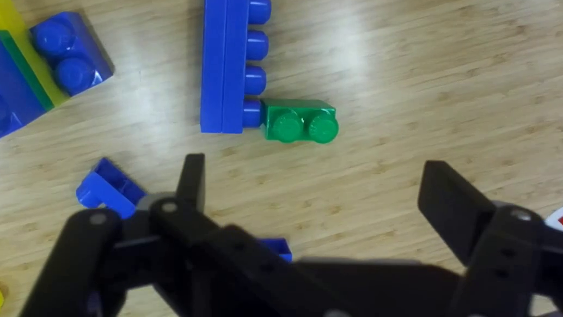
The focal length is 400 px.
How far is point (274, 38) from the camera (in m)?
0.378
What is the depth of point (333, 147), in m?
0.414
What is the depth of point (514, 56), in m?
0.405
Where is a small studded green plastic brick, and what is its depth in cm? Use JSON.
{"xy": [298, 119], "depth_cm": 34.8}
